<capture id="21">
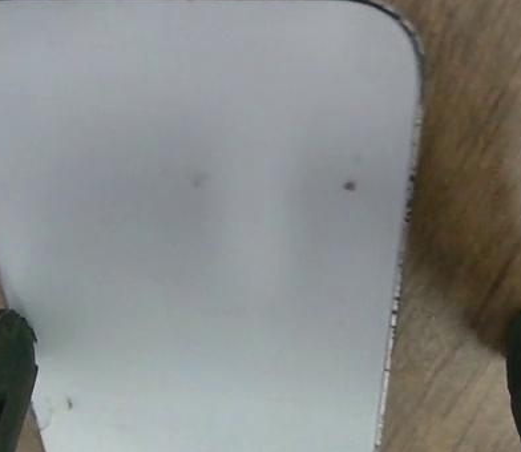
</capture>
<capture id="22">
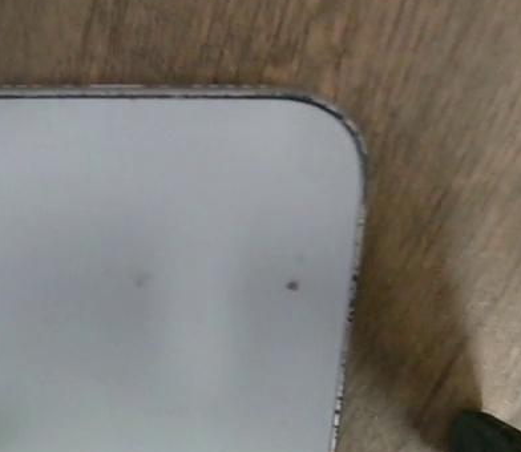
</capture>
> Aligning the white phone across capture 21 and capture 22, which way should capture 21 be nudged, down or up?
down
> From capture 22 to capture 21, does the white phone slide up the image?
yes
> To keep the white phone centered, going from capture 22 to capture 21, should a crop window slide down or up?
up
